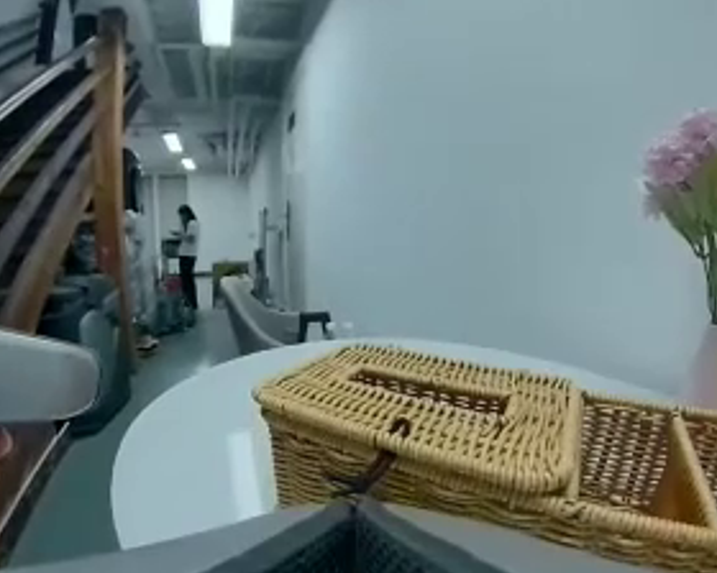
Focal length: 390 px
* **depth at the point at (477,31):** 78.0 cm.
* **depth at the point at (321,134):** 221.1 cm.
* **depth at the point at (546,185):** 63.9 cm.
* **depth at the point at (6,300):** 121.2 cm.
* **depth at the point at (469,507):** 15.4 cm.
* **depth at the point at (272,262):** 403.7 cm.
